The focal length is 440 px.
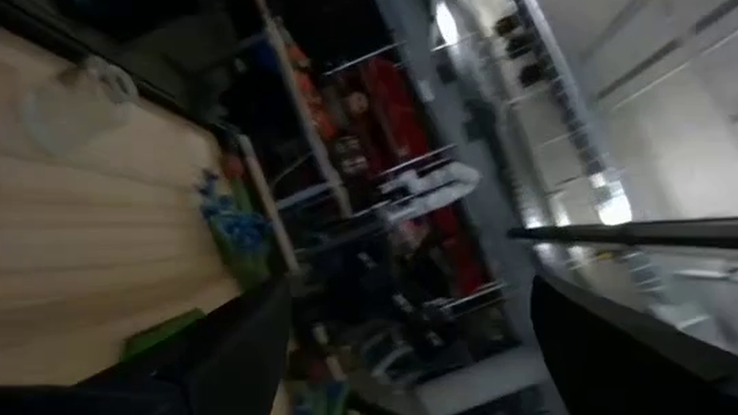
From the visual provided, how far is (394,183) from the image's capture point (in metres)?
2.84

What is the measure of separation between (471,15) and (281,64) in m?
2.38

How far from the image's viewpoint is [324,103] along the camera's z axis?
3473 millimetres

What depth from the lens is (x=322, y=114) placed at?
3377mm

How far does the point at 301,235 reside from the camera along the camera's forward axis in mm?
3878

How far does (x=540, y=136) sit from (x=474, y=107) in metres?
0.80

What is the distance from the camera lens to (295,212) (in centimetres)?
343.4

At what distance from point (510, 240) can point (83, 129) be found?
4706 mm

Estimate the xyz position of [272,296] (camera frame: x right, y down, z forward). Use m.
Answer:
(-0.021, 0.019, 0.093)

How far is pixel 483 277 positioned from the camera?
15.152 ft

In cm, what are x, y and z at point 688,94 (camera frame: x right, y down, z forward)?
(224.8, -79.7, 305.8)

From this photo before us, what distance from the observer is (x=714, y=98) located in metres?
2.88

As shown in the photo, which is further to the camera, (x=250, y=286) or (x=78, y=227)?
(x=250, y=286)

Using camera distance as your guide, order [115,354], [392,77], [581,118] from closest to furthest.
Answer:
1. [115,354]
2. [581,118]
3. [392,77]

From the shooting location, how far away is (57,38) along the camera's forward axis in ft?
1.43

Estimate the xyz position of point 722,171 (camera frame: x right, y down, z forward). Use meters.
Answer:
(2.402, -0.245, 2.936)

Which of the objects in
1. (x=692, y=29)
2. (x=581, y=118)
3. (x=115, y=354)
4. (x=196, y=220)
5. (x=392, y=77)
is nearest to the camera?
(x=115, y=354)

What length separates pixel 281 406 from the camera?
60.0 cm

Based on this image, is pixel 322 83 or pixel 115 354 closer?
pixel 115 354

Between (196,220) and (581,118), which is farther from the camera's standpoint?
(581,118)

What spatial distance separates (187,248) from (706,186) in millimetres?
3652

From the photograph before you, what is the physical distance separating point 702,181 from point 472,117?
221.5cm

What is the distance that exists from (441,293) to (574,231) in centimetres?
359.2
